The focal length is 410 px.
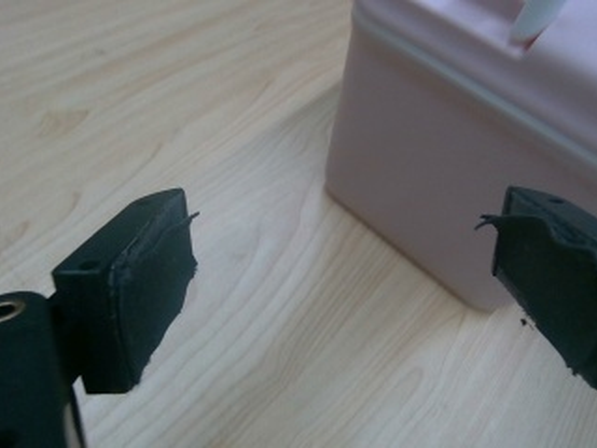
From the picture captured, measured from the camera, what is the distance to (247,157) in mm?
293

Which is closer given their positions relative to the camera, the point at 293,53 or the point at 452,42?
the point at 452,42

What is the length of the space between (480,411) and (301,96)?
0.852 ft

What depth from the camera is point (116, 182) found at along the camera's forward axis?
27.1 centimetres

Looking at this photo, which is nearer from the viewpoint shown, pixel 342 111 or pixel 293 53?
pixel 342 111

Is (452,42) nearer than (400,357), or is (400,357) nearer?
(452,42)

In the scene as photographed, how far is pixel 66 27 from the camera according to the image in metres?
0.354

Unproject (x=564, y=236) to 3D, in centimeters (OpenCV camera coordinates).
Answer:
(5.4, 0.2, 8.0)

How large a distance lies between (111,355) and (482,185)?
0.553ft

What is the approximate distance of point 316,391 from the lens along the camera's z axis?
0.688ft

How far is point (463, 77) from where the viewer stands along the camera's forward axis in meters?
0.159

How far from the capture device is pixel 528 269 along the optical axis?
8.9cm

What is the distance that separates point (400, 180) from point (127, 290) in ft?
0.574

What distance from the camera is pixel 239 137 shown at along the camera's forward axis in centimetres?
30.4

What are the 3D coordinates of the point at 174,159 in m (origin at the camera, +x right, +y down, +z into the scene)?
(-0.086, -0.045, 0.285)

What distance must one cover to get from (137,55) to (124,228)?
0.314 metres

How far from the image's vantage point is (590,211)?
0.509ft

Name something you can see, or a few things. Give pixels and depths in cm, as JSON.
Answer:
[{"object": "pink box", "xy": [482, 140], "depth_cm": 16.9}]
